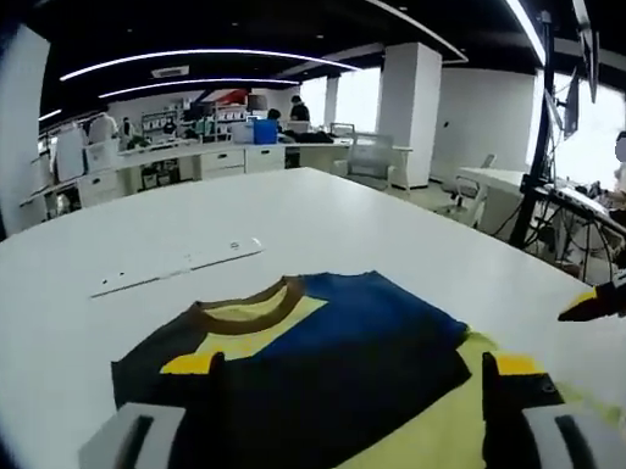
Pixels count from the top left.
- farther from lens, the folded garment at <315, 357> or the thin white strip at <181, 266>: thin white strip
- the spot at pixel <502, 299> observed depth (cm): 27.9
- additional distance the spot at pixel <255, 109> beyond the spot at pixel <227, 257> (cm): 457.9
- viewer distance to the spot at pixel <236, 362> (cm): 20.3
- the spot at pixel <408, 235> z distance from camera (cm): 46.8
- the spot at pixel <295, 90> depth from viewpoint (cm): 652.4
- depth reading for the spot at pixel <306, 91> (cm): 641.4
